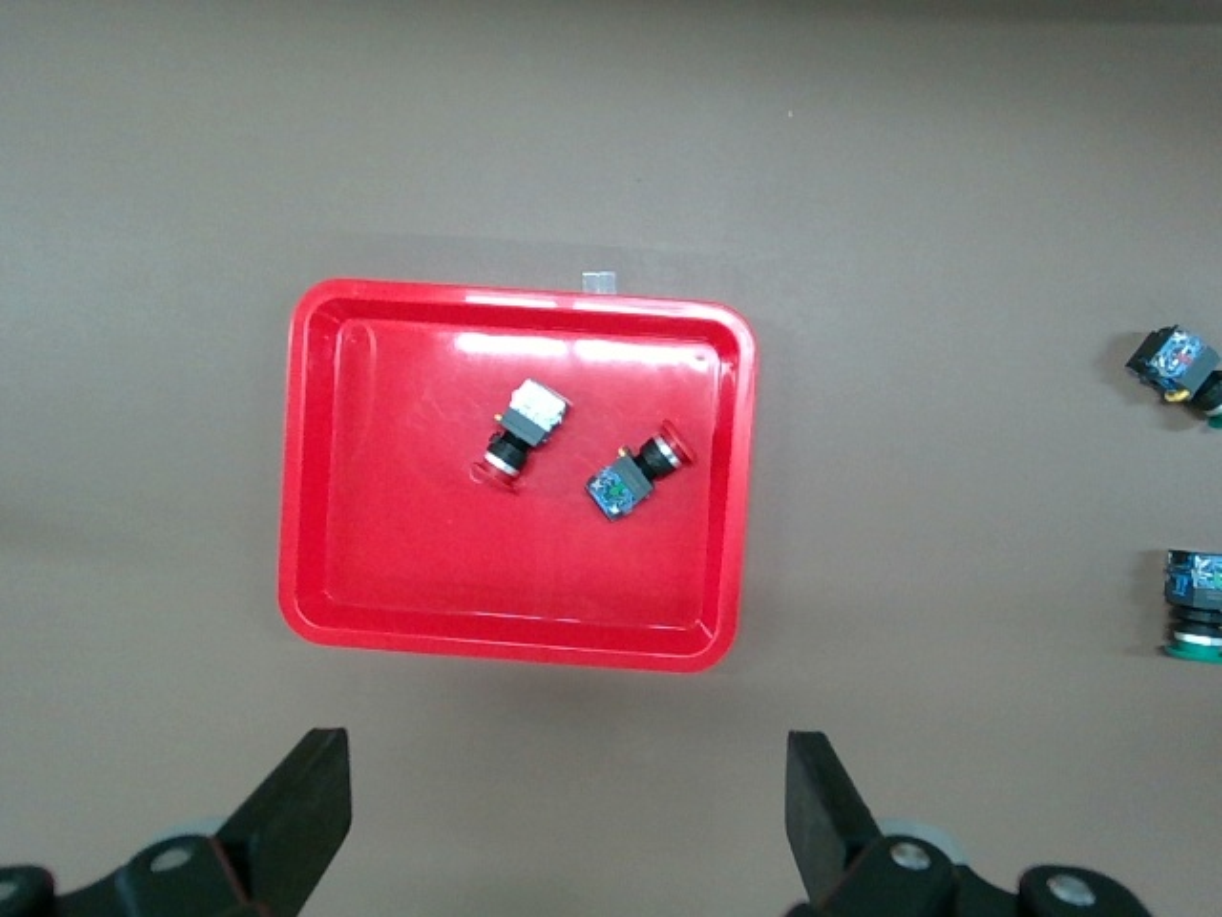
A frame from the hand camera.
The true width of the red tray at (405, 554) is 12.9 in.
